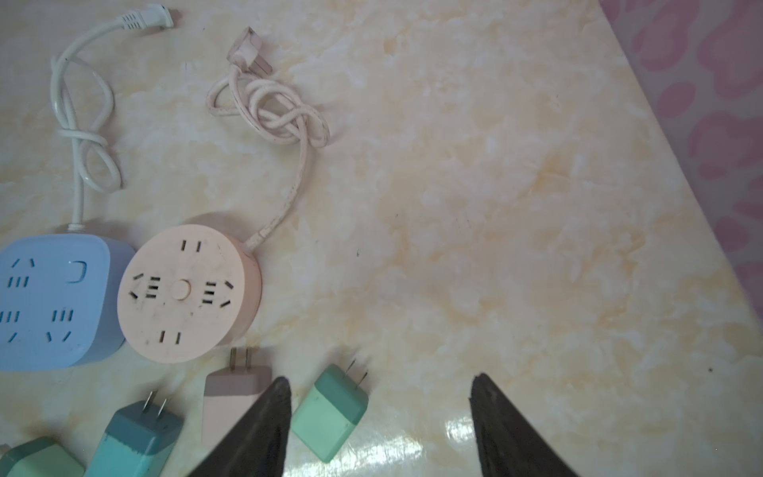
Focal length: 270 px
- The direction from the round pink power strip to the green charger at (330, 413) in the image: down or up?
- Down.
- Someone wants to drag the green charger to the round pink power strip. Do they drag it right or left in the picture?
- Left.
